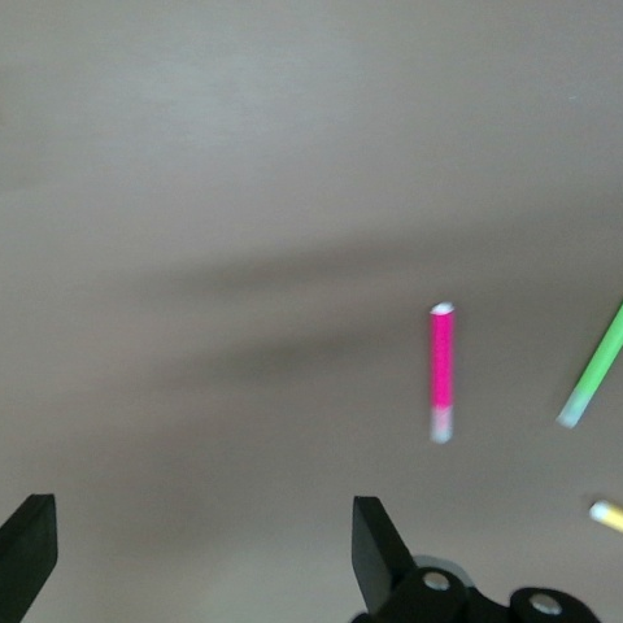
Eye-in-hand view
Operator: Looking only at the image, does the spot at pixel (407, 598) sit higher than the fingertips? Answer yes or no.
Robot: No
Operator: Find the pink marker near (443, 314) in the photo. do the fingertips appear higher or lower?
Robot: Lower
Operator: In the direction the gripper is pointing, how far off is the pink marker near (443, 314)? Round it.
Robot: 28 centimeters
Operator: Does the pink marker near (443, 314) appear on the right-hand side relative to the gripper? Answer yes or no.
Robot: Yes
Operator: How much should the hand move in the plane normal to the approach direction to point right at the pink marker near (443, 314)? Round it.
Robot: 19 centimeters right / 4 centimeters up
